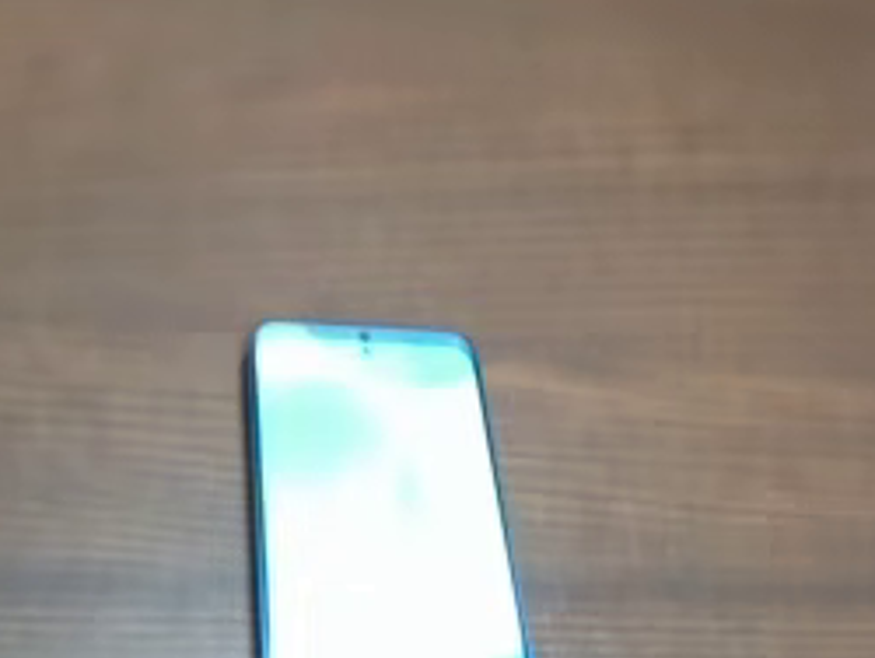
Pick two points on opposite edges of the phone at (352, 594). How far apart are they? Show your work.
Real size ≈ 7.6 cm
Endpoints: (256, 599), (515, 588)
Size in pixels = √((515 − 256)² + (599 − 588)²) = 259 px
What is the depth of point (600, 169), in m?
0.448
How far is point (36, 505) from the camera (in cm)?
31.1
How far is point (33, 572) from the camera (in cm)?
30.1
